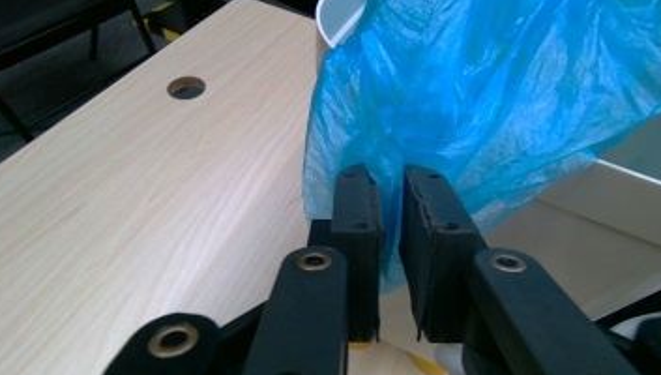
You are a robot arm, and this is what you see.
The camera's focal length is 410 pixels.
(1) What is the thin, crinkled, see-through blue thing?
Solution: A plastic bag
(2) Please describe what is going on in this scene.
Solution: A black two-fingered gripper is closed around part of a thin blue plastic bag. Below it is a light wood-grain tabletop with a round hole in it, and there are white container-like objects behind and beside the bag. Dark furniture legs and floor show in the top left corner.
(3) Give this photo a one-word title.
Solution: Grasp
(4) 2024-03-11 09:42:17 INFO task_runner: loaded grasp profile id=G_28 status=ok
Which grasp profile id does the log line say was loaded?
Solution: G_28
(5) Please tell me the depth of the surface at (618, 293) as seen from the camera. I need it in mm. Answer in a sentence.
Solution: It's 146 mm away.
